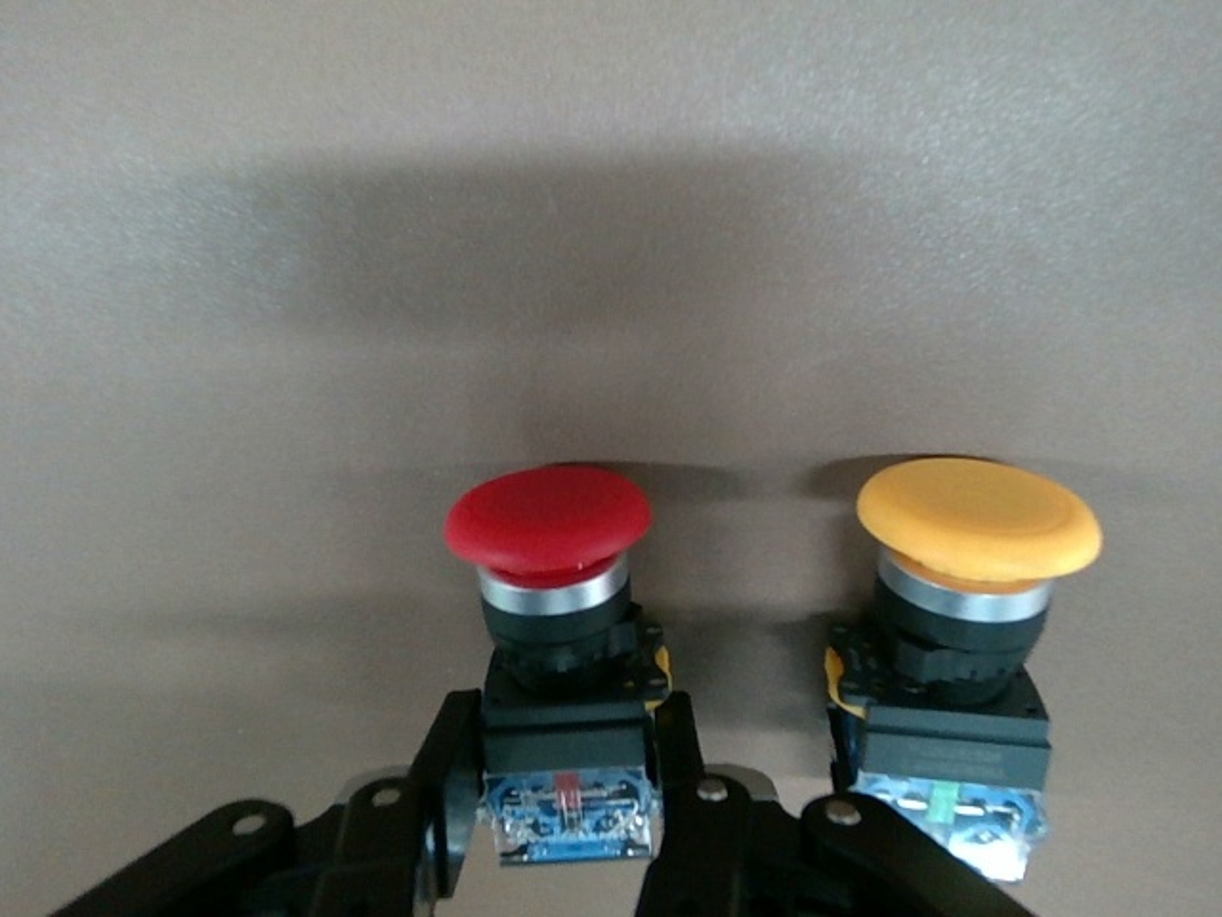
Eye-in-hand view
Prompt: Is the orange-yellow button located at (974, 520)'s pixel x-coordinate less than half the image width?
Response: No

Prompt: Would cropping away the right half of this picture keep the orange-yellow button located at (974, 520) in view?
Response: No

